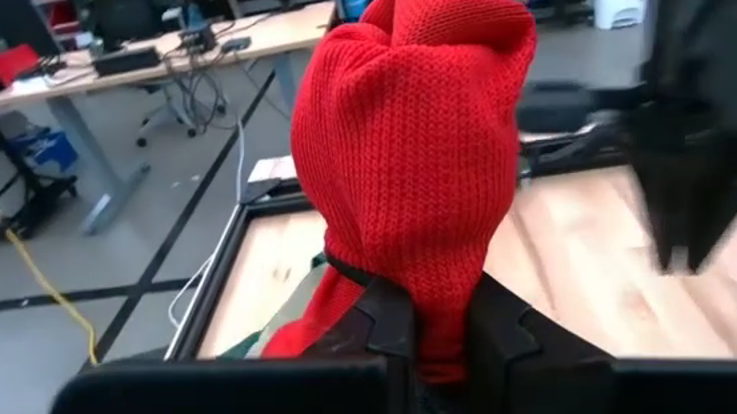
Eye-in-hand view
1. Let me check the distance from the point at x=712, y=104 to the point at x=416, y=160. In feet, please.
approximately 0.5 ft
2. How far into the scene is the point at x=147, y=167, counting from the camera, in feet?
approximately 9.5 ft
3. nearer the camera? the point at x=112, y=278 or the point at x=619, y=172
the point at x=619, y=172
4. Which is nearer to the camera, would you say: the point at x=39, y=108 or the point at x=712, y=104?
the point at x=712, y=104
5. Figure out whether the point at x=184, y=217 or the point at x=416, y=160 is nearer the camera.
the point at x=416, y=160
